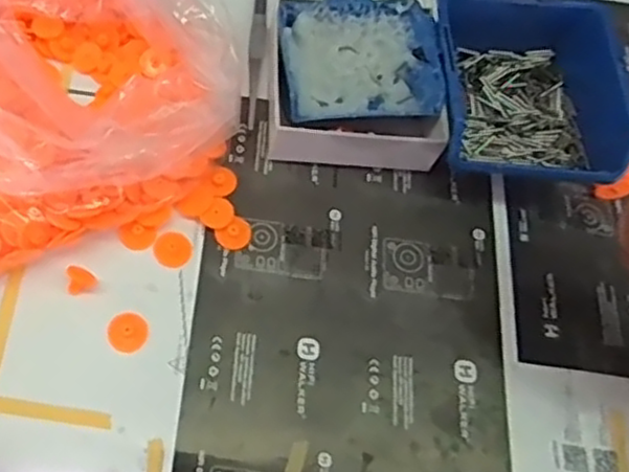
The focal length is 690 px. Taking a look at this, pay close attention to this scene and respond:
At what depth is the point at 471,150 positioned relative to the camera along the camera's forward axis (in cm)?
48.0

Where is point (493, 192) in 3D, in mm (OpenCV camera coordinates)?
(113, -30, 473)

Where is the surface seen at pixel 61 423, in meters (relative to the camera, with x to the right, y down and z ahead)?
(-0.136, 0.101, 0.363)

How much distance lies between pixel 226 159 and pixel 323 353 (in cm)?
13.7

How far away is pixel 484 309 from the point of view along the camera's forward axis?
0.442m

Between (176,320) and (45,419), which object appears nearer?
(45,419)

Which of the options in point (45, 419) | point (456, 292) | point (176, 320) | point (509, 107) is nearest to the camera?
point (45, 419)

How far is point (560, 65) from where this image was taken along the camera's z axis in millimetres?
507

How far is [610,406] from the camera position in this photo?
432 mm

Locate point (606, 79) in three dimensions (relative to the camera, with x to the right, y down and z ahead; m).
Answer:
(0.194, -0.108, 0.501)

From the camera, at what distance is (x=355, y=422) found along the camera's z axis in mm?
401

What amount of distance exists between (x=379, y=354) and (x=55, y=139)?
226 mm

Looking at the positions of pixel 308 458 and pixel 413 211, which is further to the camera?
pixel 413 211

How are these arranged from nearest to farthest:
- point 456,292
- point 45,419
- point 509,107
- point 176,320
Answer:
point 45,419 < point 176,320 < point 456,292 < point 509,107

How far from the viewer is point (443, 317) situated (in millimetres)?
435

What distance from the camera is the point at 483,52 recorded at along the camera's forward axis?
0.506m

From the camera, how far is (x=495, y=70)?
0.503m

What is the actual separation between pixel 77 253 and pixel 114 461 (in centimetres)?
11.9

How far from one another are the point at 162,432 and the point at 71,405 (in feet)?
0.169

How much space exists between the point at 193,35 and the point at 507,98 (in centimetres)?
22.4

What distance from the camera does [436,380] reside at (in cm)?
42.1

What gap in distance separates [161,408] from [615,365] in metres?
0.264
